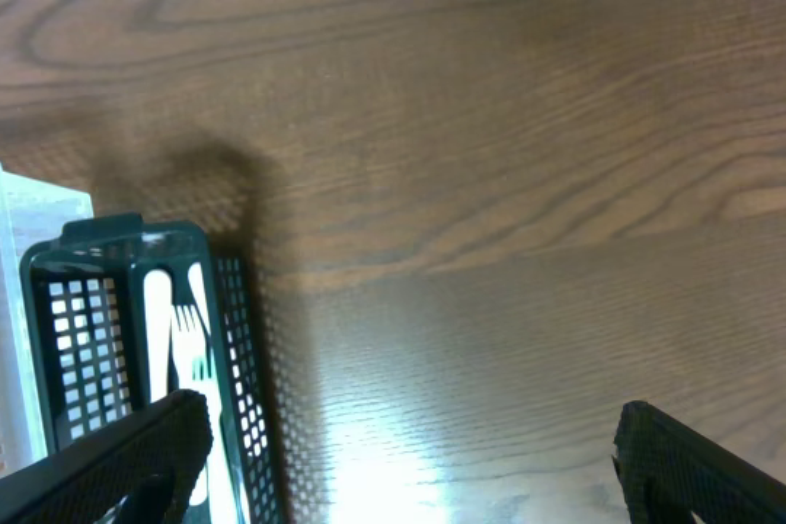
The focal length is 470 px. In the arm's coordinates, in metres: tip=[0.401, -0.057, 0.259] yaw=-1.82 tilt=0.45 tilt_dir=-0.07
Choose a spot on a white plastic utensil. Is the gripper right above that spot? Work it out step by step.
White plastic utensil: pixel (156, 278)
Where the gripper would land: (440, 309)
Gap right in the picture ≈ -0.226 m
Gap up in the picture ≈ 0.022 m
Picture right, in the arm's axes = (cos(yaw), sin(yaw)) = (cos(-1.82), sin(-1.82)) = (-0.247, -0.969)
Picture up, in the arm's axes = (-sin(yaw), cos(yaw)) = (0.969, -0.247)
Move = gap right · picture right + gap up · picture up = -0.226 · (-0.247, -0.969) + 0.022 · (0.969, -0.247) = (0.077, 0.214) m
New position = tip + move = (0.401, -0.057) + (0.077, 0.214) = (0.478, 0.157) m
Length of the move = √(0.077² + 0.214²) = 0.227 m
Lined up (within 0.02 m)? 0.227 ≥ 0.02, so no
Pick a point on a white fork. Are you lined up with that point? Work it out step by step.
White fork: pixel (198, 368)
Where the gripper would land: (440, 309)
Gap right in the picture ≈ -0.189 m
Gap up in the picture ≈ -0.049 m
Picture right, in the arm's axes = (cos(yaw), sin(yaw)) = (cos(-1.82), sin(-1.82)) = (-0.247, -0.969)
Picture up, in the arm's axes = (-sin(yaw), cos(yaw)) = (0.969, -0.247)
Move = gap right · picture right + gap up · picture up = -0.189 · (-0.247, -0.969) + (-0.049) · (0.969, -0.247) = (-0.001, 0.195) m
New position = tip + move = (0.401, -0.057) + (-0.001, 0.195) = (0.400, 0.138) m
Length of the move = √((-0.001)² + 0.195²) = 0.195 m
Lined up (within 0.02 m)? 0.195 ≥ 0.02, so no
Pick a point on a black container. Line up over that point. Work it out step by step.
Black container: pixel (85, 268)
Where the gripper would land: (440, 309)
Gap right in the picture ≈ -0.256 m
Gap up in the picture ≈ 0.030 m
Picture right, in the arm's axes = (cos(yaw), sin(yaw)) = (cos(-1.82), sin(-1.82)) = (-0.247, -0.969)
Picture up, in the arm's axes = (-sin(yaw), cos(yaw)) = (0.969, -0.247)
Move = gap right · picture right + gap up · picture up = -0.256 · (-0.247, -0.969) + 0.030 · (0.969, -0.247) = (0.092, 0.241) m
New position = tip + move = (0.401, -0.057) + (0.092, 0.241) = (0.493, 0.184) m
Length of the move = √(0.092² + 0.241²) = 0.258 m
Lined up before the move (within 0.02 m)? 0.258 ≥ 0.02, so no
